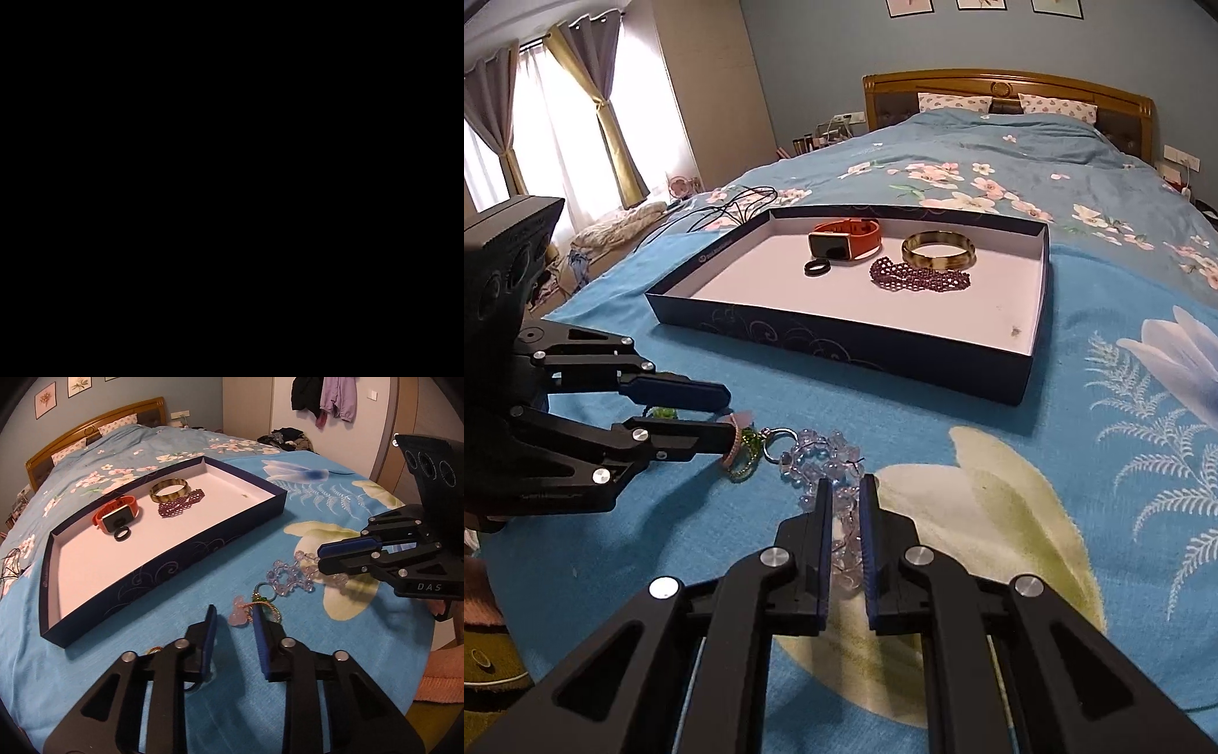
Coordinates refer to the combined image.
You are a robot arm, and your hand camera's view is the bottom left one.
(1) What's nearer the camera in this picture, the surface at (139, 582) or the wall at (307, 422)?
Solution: the surface at (139, 582)
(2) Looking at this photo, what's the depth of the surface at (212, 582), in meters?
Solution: 0.150 m
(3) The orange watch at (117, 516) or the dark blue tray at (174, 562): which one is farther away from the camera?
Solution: the orange watch
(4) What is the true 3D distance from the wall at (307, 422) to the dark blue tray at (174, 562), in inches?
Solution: 72.6 in
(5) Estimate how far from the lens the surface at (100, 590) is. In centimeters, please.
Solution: 14.0 cm
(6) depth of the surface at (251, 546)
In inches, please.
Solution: 7.0 in
